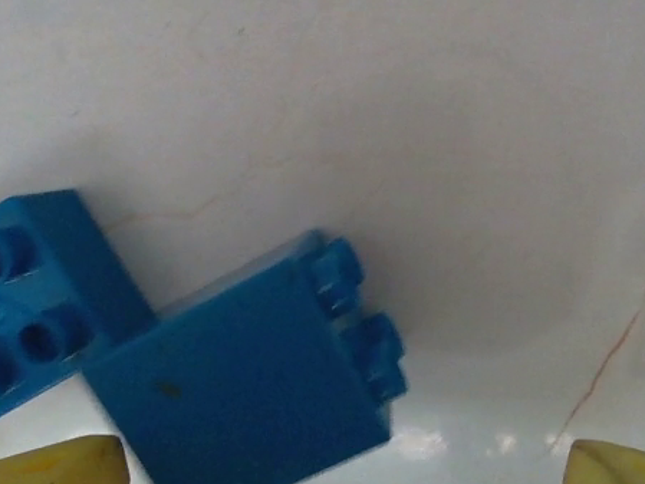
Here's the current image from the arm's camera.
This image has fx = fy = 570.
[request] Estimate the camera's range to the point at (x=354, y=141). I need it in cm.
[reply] 10.6 cm
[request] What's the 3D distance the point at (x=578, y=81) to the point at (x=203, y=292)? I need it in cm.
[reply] 7.7 cm
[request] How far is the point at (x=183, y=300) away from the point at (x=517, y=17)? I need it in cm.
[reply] 8.1 cm
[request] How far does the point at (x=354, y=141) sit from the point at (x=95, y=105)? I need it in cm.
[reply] 5.0 cm
